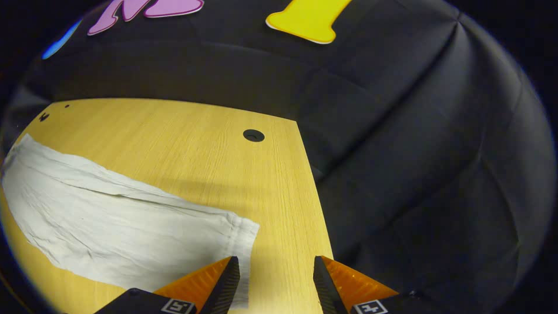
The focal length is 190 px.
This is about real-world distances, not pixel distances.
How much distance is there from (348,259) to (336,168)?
396 mm

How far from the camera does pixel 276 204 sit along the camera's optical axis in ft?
1.03

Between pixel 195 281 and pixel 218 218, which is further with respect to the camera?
pixel 218 218

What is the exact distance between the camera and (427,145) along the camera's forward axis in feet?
1.44

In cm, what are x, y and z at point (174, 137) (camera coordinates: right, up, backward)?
(-23.6, 5.7, -38.0)

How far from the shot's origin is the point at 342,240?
2.021 ft

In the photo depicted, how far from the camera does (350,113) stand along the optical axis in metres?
0.57

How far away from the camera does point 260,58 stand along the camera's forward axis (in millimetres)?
452

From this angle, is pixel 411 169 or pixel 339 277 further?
pixel 411 169

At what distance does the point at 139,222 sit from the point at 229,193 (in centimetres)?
15.7

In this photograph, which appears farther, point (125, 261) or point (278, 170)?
point (278, 170)

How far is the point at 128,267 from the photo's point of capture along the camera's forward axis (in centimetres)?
12.9

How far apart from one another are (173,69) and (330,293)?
2.037 feet

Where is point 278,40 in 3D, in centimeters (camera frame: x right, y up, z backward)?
(0.3, 35.0, -40.6)

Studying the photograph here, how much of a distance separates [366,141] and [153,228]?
2.083 ft

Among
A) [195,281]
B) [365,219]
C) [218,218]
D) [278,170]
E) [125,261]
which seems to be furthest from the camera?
[365,219]

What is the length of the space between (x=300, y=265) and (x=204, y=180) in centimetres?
22.1

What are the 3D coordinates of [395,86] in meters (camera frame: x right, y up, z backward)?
(0.359, 0.261, -0.467)

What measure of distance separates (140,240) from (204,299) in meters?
0.17

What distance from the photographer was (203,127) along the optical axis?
44.8 centimetres

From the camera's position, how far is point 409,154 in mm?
486

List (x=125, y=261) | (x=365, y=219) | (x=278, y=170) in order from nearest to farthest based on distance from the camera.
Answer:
(x=125, y=261) < (x=278, y=170) < (x=365, y=219)

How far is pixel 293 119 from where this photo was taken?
1.985 ft
